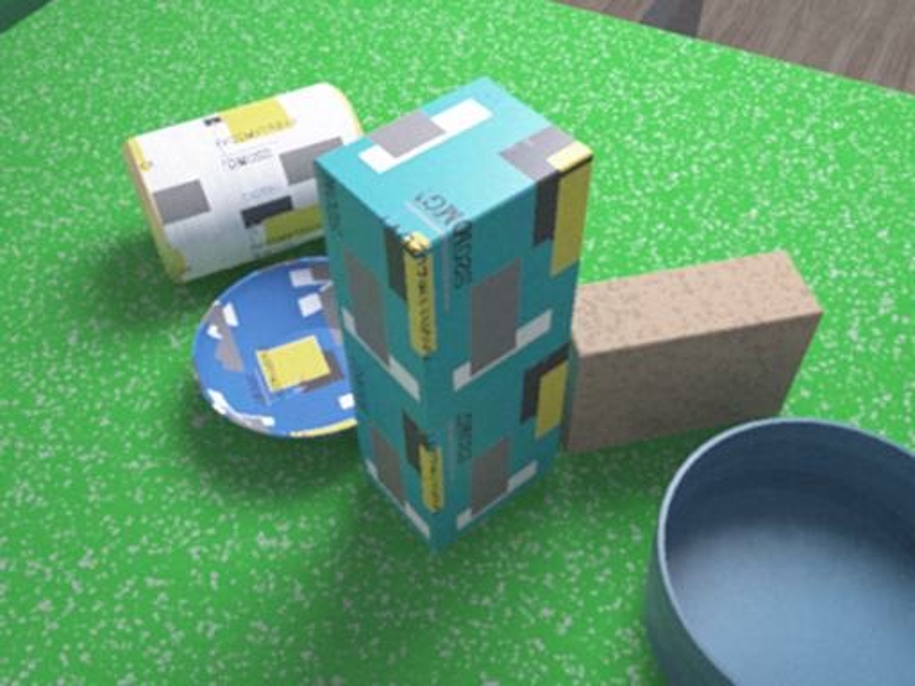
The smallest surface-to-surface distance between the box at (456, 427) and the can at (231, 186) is 4in.
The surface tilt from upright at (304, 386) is 90 deg.
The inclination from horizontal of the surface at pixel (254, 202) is 65 deg.
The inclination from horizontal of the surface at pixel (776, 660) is 0 deg.
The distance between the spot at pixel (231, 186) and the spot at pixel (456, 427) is 7in.
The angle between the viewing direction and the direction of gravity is 40 deg.
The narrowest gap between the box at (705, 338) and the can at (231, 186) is 5in.
